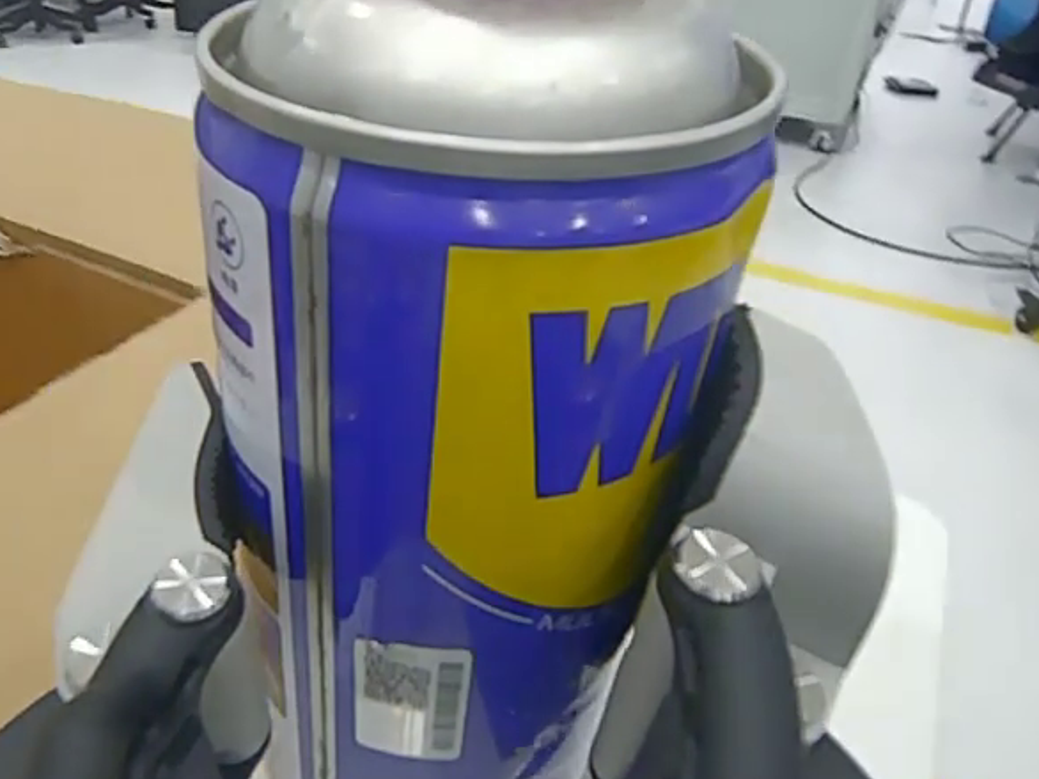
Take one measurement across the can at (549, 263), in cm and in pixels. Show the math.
Real size ≈ 5.3 cm
Opposite edges: (208, 263), (743, 263)
Size in the image = 743 - 208 = 535 px
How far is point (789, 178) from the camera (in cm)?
283.2
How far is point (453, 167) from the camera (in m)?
0.068
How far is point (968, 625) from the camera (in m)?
1.262
